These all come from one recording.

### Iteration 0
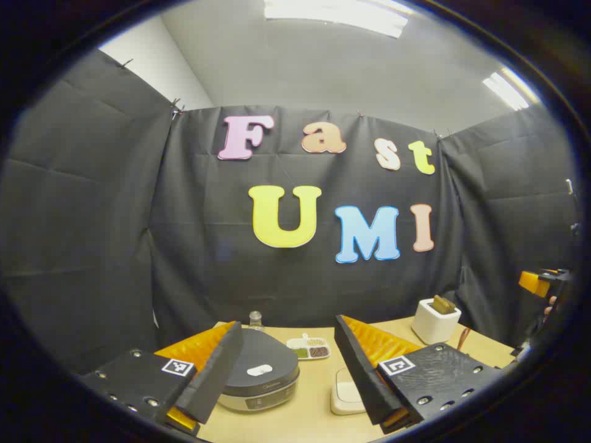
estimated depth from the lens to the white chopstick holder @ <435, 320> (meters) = 0.54

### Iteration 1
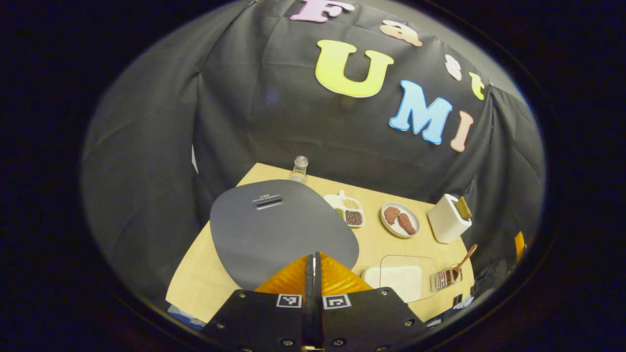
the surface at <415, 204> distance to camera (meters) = 0.77
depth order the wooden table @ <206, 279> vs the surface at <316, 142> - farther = surface at <316, 142>
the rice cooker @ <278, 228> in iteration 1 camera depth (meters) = 0.24
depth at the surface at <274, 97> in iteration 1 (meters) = 0.56

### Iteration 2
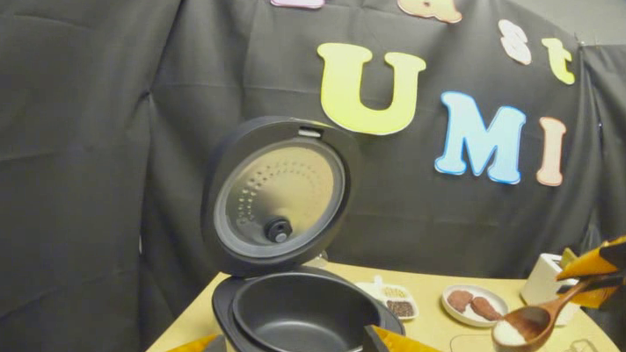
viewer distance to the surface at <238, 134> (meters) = 0.32

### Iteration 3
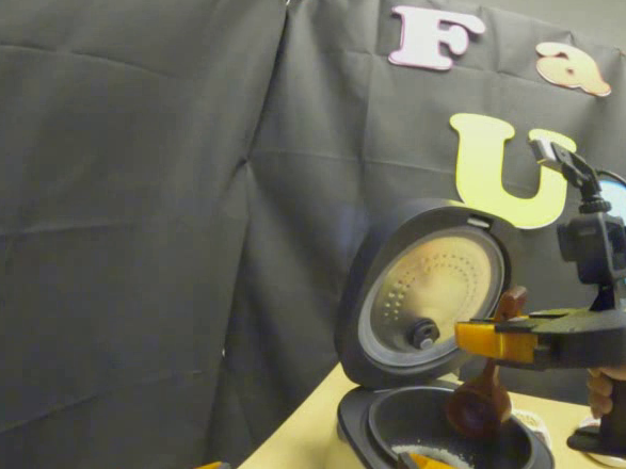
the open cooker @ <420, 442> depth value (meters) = 0.39
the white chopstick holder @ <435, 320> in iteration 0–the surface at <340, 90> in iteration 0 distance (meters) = 2.99
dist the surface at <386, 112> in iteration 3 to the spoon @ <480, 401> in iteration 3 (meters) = 0.84
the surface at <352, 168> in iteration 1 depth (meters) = 0.78
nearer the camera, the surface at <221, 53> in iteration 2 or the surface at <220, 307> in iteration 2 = surface at <220, 307> in iteration 2
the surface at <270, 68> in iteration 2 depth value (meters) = 0.84
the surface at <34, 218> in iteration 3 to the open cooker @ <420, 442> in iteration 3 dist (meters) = 0.75
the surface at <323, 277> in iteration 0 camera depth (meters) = 0.93
